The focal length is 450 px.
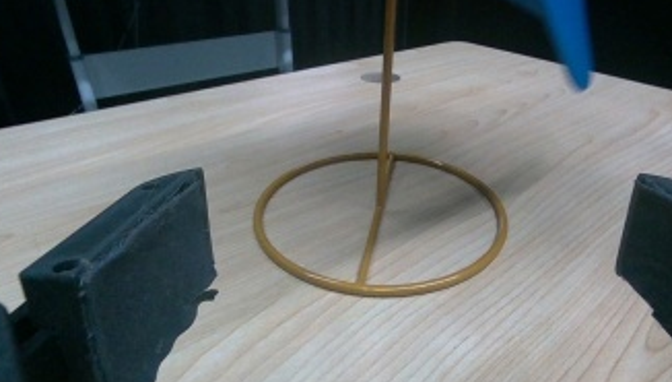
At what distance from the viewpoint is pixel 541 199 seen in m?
0.30

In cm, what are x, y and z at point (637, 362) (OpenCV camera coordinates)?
(13.1, 7.4, 18.4)

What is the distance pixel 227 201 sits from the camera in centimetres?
30.9

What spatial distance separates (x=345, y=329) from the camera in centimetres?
20.9

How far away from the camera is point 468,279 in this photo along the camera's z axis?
234 mm

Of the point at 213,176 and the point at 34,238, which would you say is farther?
the point at 213,176

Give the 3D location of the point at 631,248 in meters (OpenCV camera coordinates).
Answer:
(0.060, 0.012, 0.086)

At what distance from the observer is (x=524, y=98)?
0.48m

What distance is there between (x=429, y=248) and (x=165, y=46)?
1658 mm

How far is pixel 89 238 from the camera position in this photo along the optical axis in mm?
69

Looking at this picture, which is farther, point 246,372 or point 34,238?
point 34,238

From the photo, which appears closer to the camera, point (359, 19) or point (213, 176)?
point (213, 176)

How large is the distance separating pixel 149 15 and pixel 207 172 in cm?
170.4

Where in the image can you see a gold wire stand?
(380,224)

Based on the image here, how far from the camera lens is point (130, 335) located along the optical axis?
0.07 meters

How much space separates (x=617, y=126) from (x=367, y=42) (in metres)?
2.33

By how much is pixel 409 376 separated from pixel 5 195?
0.990 ft

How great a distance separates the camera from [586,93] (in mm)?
494
